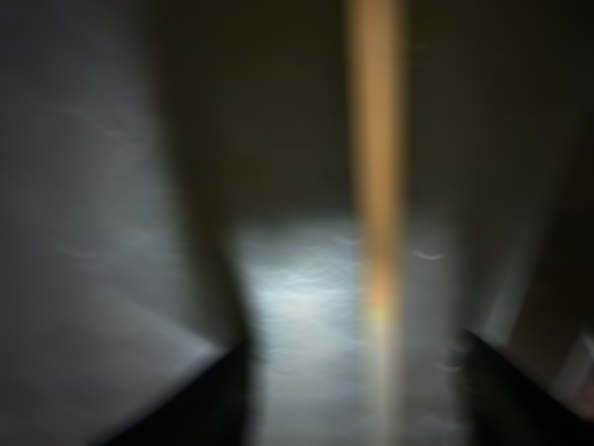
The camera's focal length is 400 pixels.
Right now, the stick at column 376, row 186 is 0.046 m from the gripper tips.
